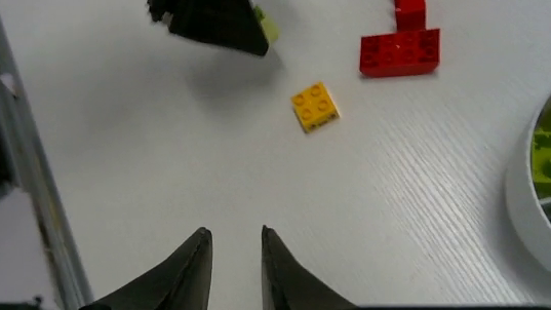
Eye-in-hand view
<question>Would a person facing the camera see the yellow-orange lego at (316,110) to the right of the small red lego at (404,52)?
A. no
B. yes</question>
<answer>B</answer>
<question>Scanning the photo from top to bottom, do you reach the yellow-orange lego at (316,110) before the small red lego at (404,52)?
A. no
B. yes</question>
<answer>A</answer>
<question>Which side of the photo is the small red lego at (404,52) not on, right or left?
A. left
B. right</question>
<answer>A</answer>
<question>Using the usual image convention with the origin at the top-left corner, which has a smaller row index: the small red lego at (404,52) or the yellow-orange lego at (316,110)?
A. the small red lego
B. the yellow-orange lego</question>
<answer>A</answer>
